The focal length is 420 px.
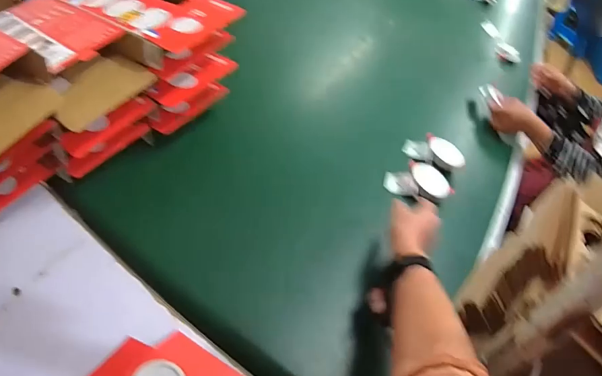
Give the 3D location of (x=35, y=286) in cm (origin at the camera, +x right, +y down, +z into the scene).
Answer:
(-42.3, 17.0, 56.3)

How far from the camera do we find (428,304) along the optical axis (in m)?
0.447

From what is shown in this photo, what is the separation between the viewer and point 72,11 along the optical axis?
25.81 inches

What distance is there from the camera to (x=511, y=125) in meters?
0.932

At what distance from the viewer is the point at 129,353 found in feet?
1.673

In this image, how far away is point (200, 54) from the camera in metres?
0.732

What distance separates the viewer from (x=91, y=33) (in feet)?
2.007

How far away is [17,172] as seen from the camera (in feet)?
2.009

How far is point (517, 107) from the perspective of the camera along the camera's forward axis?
0.938 metres

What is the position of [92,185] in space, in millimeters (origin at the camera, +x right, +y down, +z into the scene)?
(-378, -2, 690)

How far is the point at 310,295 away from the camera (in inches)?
26.51

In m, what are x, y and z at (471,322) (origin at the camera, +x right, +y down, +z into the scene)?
(0.271, 0.197, 0.571)
